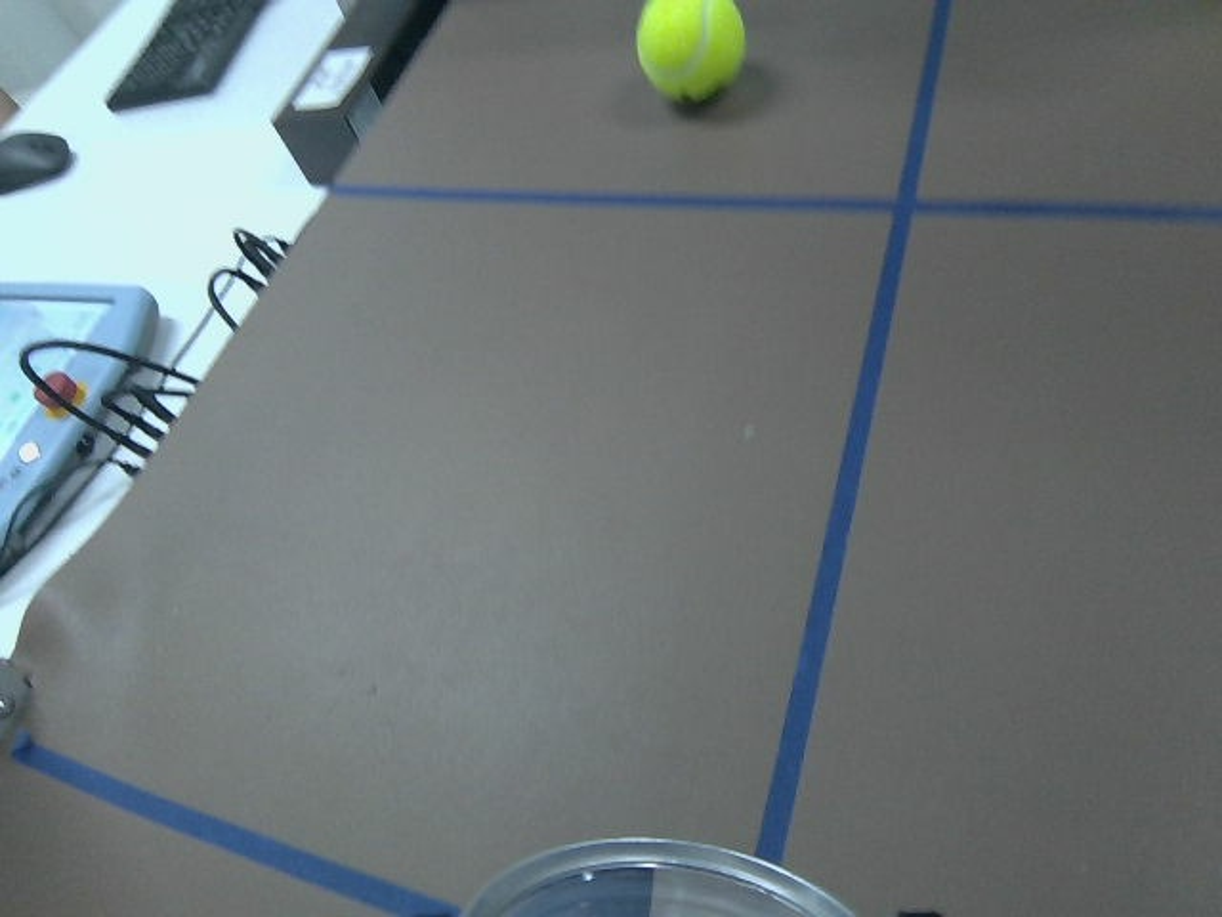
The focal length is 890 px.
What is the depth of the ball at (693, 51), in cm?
56.8
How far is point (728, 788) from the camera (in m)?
0.342
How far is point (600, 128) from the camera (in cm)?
60.9
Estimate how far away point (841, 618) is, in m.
0.369
